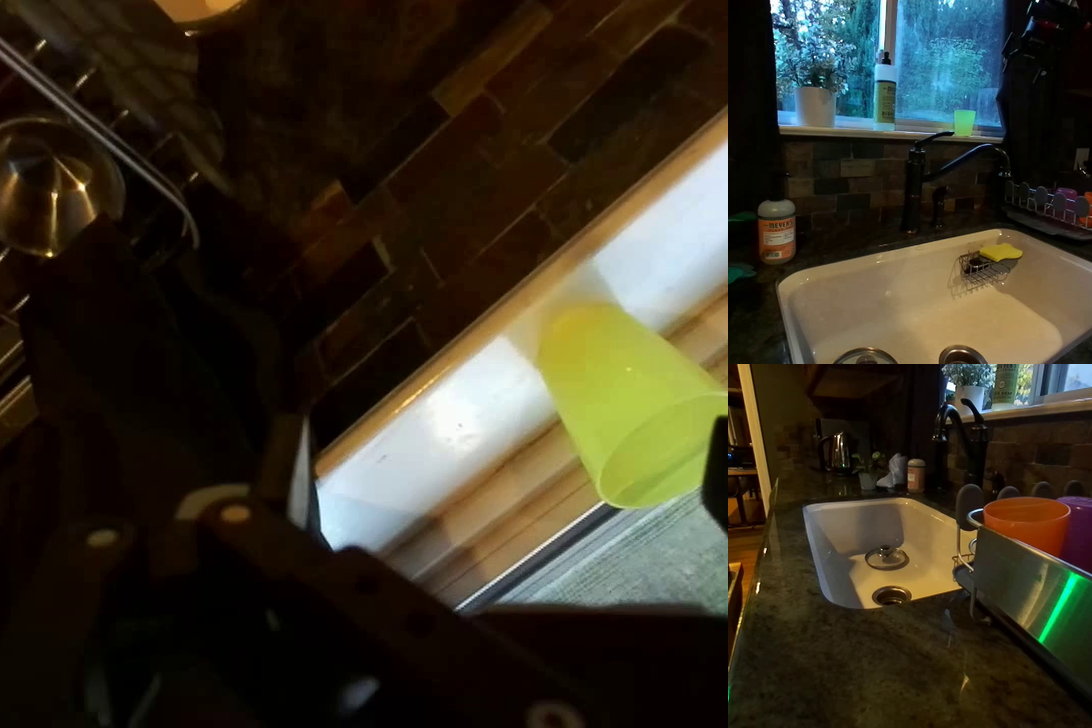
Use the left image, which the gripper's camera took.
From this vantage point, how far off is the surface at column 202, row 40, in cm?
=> 51.9cm
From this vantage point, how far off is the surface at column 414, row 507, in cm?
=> 46.3cm
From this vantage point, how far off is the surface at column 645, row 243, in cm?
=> 37.1cm
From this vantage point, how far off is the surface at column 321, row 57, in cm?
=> 54.7cm
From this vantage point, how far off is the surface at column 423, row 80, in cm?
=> 57.7cm
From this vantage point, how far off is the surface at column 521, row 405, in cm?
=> 42.7cm
